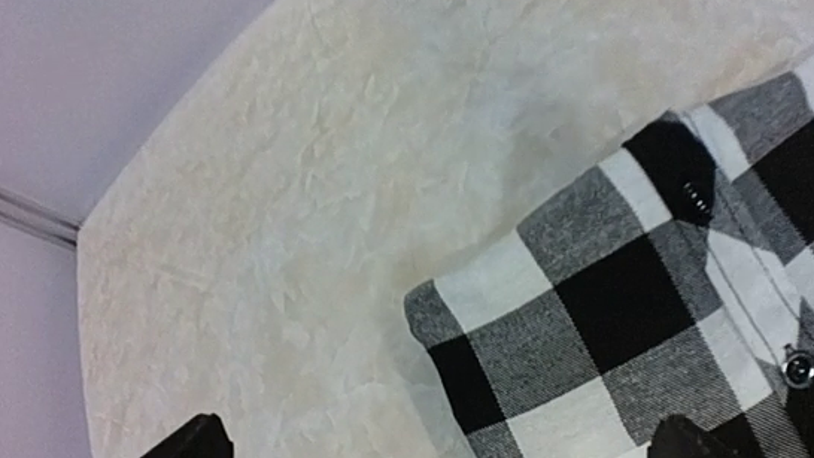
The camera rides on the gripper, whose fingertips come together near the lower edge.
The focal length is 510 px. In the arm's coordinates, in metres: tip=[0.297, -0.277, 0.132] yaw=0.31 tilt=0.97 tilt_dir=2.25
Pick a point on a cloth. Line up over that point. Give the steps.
Cloth: at (717, 279)
Spot straight below the gripper: (554, 432)
Offset right in the image ~ 0.062 m
Offset up in the image ~ 0.046 m
Image right, in the arm's axes = (cos(yaw), sin(yaw)) = (cos(0.31), sin(0.31)) = (0.952, 0.305)
Image up, in the arm's axes = (-sin(yaw), cos(yaw)) = (-0.305, 0.952)
Move = offset right * image right + offset up * image up = 0.062 * (0.952, 0.305) + 0.046 * (-0.305, 0.952) = (0.045, 0.063) m
New position = tip + move = (0.297, -0.277) + (0.045, 0.063) = (0.342, -0.214) m
Length of the move = sqrt(0.045**2 + 0.063**2) = 0.077 m
Lined up before the move (within 0.02 m)? 0.077 >= 0.02, so no
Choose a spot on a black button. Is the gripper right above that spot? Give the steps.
Black button: at (801, 369)
Spot straight below the gripper: (554, 432)
Offset right in the image ~ 0.087 m
Offset up in the image ~ 0.011 m
Image right, in the arm's axes = (cos(yaw), sin(yaw)) = (cos(0.31), sin(0.31)) = (0.952, 0.305)
Image up, in the arm's axes = (-sin(yaw), cos(yaw)) = (-0.305, 0.952)
Move = offset right * image right + offset up * image up = 0.087 * (0.952, 0.305) + 0.011 * (-0.305, 0.952) = (0.079, 0.037) m
New position = tip + move = (0.297, -0.277) + (0.079, 0.037) = (0.376, -0.240) m
Length of the move = sqrt(0.079**2 + 0.037**2) = 0.087 m
Lined up (within 0.02 m)? 0.087 >= 0.02, so no
